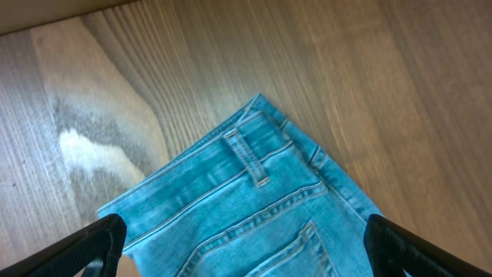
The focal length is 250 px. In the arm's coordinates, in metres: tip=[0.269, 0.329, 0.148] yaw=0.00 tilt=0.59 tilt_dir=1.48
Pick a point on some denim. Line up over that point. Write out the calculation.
Denim: at (251, 208)
Where the gripper would land: (235, 192)
Error right in the picture ≈ 0.017 m
Error up in the picture ≈ -0.016 m
Picture right, in the arm's axes = (cos(yaw), sin(yaw)) = (cos(0.00), sin(0.00)) = (1.000, 0.000)
Picture up, in the arm's axes = (-sin(yaw), cos(yaw)) = (0.000, 1.000)
Move = error right × picture right + error up × picture up = 0.017 × (1.000, 0.000) + (-0.016) × (0.000, 1.000) = (0.017, -0.016) m
Goal = tip + move = (0.269, 0.329) + (0.017, -0.016) = (0.286, 0.313) m
Length of the move = √(0.017² + (-0.016)²) = 0.023 m
Lined up already (within 0.02 m)? 0.023 ≥ 0.02, so no
